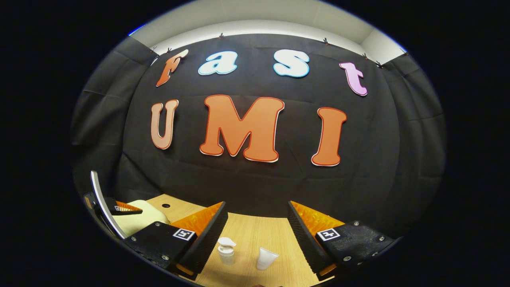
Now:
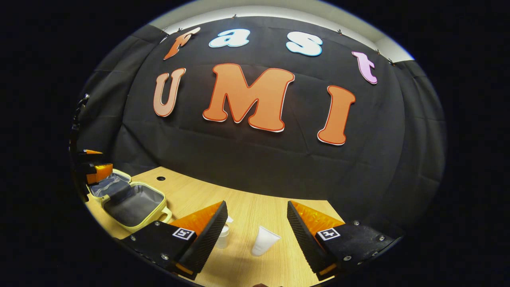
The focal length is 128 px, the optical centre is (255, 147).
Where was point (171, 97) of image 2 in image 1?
[168, 130]
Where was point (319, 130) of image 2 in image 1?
[313, 155]
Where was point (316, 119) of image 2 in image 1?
[309, 144]
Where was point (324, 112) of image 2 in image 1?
[317, 136]
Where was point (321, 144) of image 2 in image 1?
[316, 168]
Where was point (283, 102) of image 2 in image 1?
[275, 132]
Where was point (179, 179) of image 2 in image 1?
[184, 207]
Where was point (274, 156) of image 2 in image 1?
[272, 183]
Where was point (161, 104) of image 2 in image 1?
[159, 136]
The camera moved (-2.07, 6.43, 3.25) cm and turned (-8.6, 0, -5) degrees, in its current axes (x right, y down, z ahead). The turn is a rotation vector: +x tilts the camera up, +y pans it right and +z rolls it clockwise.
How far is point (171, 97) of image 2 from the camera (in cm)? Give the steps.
In image 1: (168, 130)
Lens distortion: too large to triangulate
Depth ≈ 51.4 cm
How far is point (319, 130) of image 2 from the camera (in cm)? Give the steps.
In image 1: (313, 155)
Lens distortion: too large to triangulate
Depth ≈ 49.8 cm
